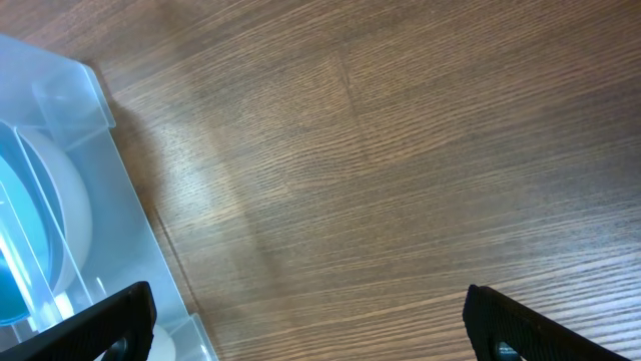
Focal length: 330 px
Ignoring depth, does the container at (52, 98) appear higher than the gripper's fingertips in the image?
Yes.
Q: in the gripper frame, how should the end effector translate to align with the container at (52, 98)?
21.7 centimeters to the left; 2.2 centimeters up.
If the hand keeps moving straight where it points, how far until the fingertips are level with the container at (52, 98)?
19.1 centimeters.
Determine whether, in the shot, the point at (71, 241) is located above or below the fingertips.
Above.
